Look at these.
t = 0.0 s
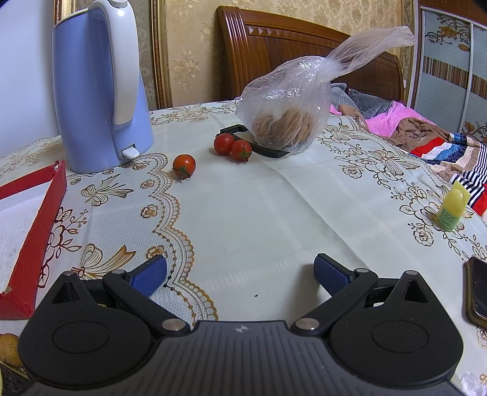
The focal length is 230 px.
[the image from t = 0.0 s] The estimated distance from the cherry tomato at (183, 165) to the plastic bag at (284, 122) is 12.2 centimetres.
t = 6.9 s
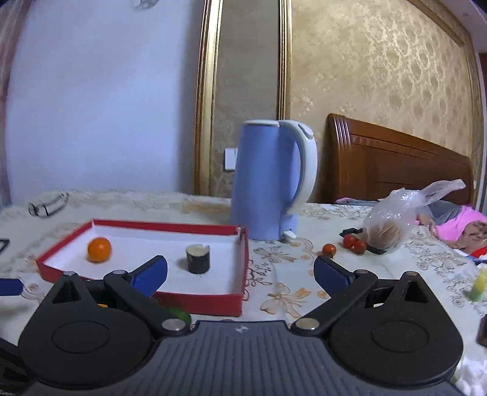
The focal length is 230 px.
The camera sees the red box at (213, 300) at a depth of 22.6 centimetres.
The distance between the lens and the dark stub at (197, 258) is 30.5 centimetres.
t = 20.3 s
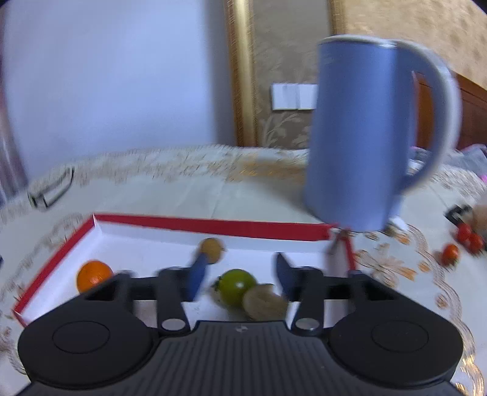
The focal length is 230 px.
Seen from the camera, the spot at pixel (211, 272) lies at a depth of 21.9 centimetres.
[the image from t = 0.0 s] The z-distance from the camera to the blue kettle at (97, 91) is 21.3 centimetres.
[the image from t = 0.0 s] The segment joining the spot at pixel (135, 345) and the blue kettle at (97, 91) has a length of 28.3 centimetres.
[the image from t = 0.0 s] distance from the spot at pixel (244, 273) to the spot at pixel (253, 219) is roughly 5.7 centimetres
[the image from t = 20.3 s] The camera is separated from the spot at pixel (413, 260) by 20.2 centimetres.
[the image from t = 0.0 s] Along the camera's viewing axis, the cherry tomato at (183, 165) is 23.6 centimetres out.
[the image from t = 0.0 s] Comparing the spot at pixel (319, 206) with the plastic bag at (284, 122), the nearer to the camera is the spot at pixel (319, 206).
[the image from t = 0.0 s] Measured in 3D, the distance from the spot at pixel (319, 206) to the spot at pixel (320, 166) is 8.2 centimetres.
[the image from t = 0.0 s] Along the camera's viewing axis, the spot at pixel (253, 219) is 19.4 centimetres out.
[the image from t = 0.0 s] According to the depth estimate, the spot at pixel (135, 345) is 4.4 centimetres from the camera.
